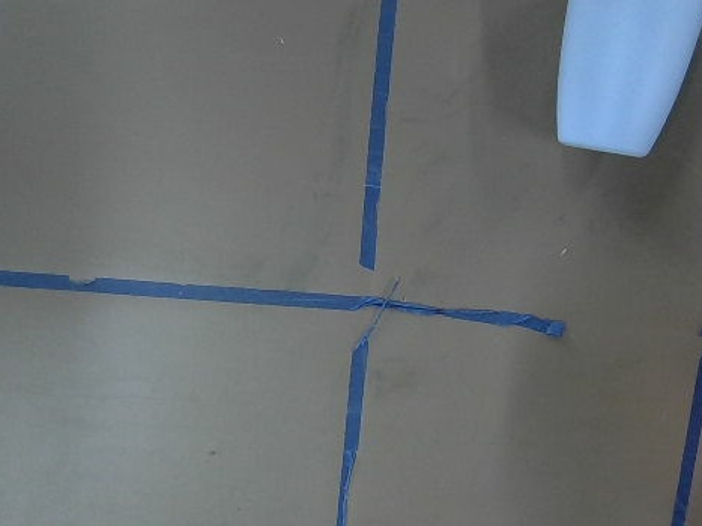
Q: How far is the spot at pixel [372, 176] from me, looking through this camera? I need it in centimetres. A rough figure will do. Format: JSON
A: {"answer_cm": 45}
Q: Tell me the distance from the viewpoint to the spot at pixel [529, 11]. I need it in centimetres. A rough figure will do. Format: JSON
A: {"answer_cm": 44}
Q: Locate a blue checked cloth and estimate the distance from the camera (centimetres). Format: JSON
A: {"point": null, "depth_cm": null}
Q: Which one is deeper in the image, the cup or the spot at pixel [232, 409]? Format: JSON
A: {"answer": "spot at pixel [232, 409]"}
